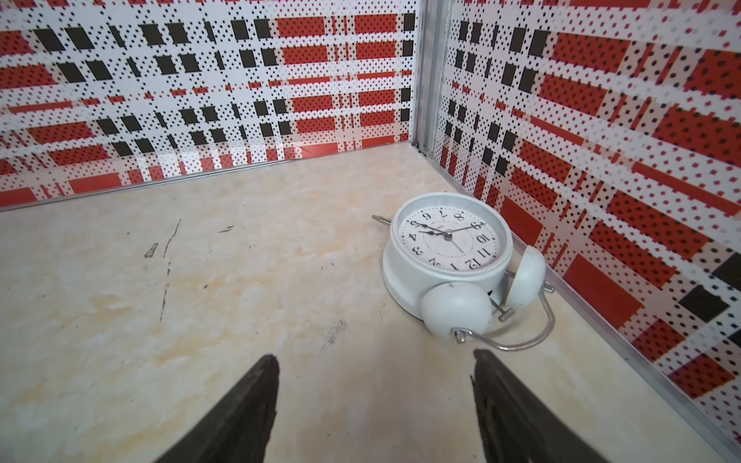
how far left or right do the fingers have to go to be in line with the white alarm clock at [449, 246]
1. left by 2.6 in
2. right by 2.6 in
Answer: 2
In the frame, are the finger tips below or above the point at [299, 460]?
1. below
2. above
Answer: 2
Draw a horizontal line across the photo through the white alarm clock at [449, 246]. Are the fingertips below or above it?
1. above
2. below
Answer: 2
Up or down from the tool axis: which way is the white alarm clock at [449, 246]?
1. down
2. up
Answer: 1
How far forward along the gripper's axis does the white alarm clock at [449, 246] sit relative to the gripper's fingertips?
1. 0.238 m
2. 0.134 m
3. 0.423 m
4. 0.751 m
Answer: 2
